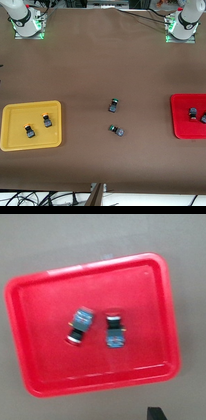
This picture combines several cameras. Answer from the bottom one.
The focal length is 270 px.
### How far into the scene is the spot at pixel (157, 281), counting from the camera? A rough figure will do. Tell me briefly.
21 inches or so.

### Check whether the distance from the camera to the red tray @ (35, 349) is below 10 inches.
No.

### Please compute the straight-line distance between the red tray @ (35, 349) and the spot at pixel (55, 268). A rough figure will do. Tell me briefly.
I get 7 inches.

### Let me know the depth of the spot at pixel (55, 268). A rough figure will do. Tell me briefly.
Estimated at 22 inches.

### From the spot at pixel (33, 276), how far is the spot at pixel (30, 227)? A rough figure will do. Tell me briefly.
Around 4 inches, point to point.

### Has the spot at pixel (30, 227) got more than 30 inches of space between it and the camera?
No.

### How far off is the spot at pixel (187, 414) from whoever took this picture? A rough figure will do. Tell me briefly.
Its depth is about 24 inches.

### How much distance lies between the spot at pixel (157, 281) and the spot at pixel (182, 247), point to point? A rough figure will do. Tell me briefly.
Roughly 3 inches.

